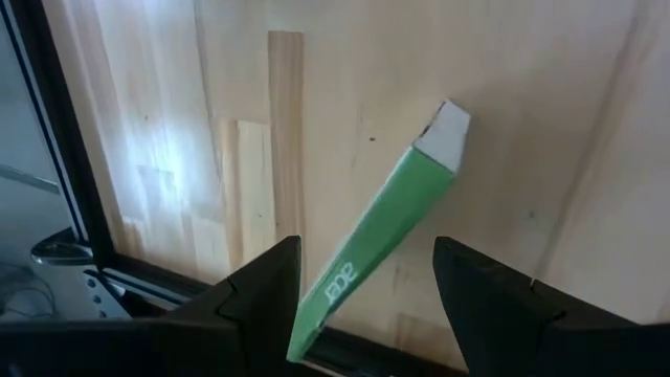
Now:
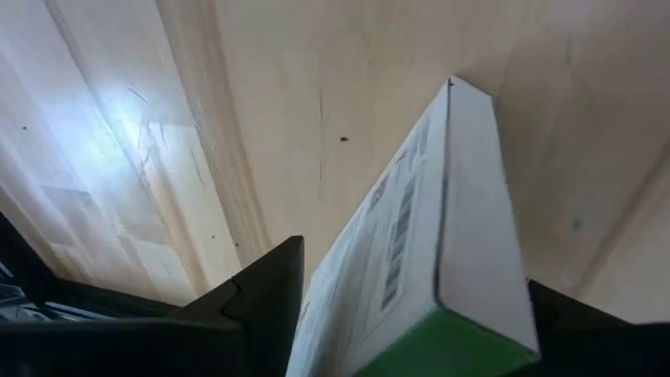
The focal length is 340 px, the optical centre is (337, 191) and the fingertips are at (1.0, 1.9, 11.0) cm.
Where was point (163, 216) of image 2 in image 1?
[225, 196]
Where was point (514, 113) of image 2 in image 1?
[484, 128]
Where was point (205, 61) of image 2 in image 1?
[289, 79]
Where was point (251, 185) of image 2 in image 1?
[300, 172]
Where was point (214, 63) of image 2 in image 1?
[295, 81]
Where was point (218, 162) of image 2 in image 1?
[279, 153]
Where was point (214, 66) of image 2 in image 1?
[294, 83]
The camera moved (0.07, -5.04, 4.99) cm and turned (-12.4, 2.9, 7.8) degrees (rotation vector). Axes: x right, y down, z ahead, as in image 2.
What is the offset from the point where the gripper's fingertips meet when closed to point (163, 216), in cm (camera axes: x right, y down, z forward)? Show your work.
Same point in image 1: (225, 196)
Lens distortion: small
Corrected for the turn = (225, 196) rotated by (12.4, -2.9, -7.8) degrees = (200, 138)
Parallax in y = 138 - 216 = -78 px
Pixels from centre = 138 - 191 = -53 px
Depth = (focal length × move down - pixels from centre × move ahead) / parallax = (340 × (-5.04) - (-53) × 4.99) / (-78) = (-1713.6 - (-264.47)) / (-78) = -1449.13 / (-78) = 18.6 cm
Right of the camera = (x - centre x) × depth / focal length = (163 - 337) × 18.6 / 340 = -9.5 cm
Down from the camera = (y - centre y) × depth / focal length = (216 - 191) × 18.6 / 340 = 1.4 cm
From the fingertips = (right, down, depth) - fingertips = (-9.5, 1.4, 18.6) - (1.0, 1.9, 11.0) = (-10.5, -0.5, 7.6) cm
Would closing now pinch that exact spot? no
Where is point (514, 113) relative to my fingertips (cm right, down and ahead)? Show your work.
Same point in image 1: (484, 128)
Lens distortion: small
Corrected for the turn = (484, 128) rotated by (12.4, -2.9, -7.8) degrees = (458, 30)
Parallax in y = 30 - 113 = -83 px
Pixels from centre = 30 - 191 = -161 px
Depth = (focal length × move down - pixels from centre × move ahead) / parallax = (340 × (-5.04) - (-161) × 4.99) / (-83) = (-1713.6 - (-803.39)) / (-83) = -910.21 / (-83) = 11.0 cm
Right of the camera = (x - centre x) × depth / focal length = (514 - 337) × 11.0 / 340 = 5.7 cm
Down from the camera = (y - centre y) × depth / focal length = (113 - 191) × 11.0 / 340 = -2.5 cm
From the fingertips = (right, down, depth) - fingertips = (5.7, -2.5, 11.0) - (1.0, 1.9, 11.0) = (4.7, -4.4, 0.0) cm
Would closing now pinch that exact spot? no
